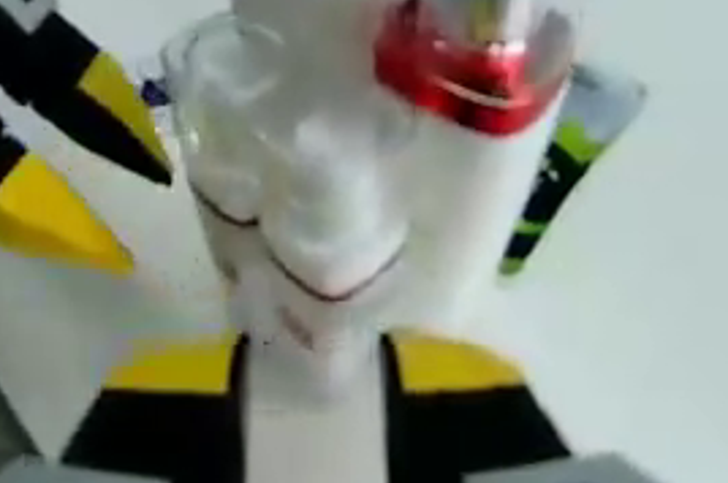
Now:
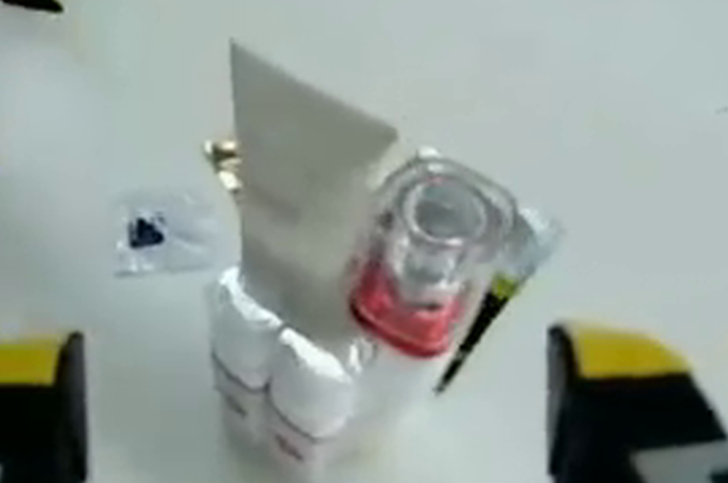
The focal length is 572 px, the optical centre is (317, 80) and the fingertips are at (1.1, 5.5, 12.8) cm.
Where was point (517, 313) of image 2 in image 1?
[596, 183]
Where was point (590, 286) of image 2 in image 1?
[683, 154]
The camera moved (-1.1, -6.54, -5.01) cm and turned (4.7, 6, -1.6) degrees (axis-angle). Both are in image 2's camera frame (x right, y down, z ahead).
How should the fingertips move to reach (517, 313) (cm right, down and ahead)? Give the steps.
Match in image 1: (596, 183)
Lens distortion: too large to triangulate
Estimated depth ≈ 29.7 cm
Right of the camera ≈ 11.6 cm
Down from the camera ≈ 13.5 cm
Offset = (right, down, depth) − fingertips = (11.6, 13.5, 29.7) − (1.1, 5.5, 12.8) = (10.5, 8.0, 16.9) cm
Is that point where the fingertips would close? no
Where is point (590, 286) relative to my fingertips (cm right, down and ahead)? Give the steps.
Match in image 1: (683, 154)
Lens distortion: too large to triangulate
Estimated depth ≈ 31.1 cm
Right of the camera ≈ 17.0 cm
Down from the camera ≈ 12.9 cm
Offset = (right, down, depth) − fingertips = (17.0, 12.9, 31.1) − (1.1, 5.5, 12.8) = (15.9, 7.4, 18.3) cm
Is that point where the fingertips would close? no
